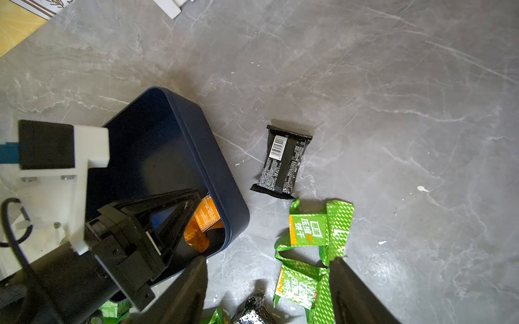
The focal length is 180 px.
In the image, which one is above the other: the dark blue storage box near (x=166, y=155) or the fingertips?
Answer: In the image, the dark blue storage box near (x=166, y=155) is above the fingertips.
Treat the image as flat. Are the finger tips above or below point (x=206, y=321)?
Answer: The finger tips appear above point (x=206, y=321) in the image.
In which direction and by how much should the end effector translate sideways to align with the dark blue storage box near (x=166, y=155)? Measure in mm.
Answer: That's 143 mm left.
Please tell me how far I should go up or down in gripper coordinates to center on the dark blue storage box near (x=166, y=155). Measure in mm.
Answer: Move the gripper 23 mm down.
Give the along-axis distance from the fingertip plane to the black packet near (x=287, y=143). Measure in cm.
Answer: That'd be 13.6 cm.
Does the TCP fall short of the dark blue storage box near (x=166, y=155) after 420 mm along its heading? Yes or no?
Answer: No
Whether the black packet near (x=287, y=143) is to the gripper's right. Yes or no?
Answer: Yes
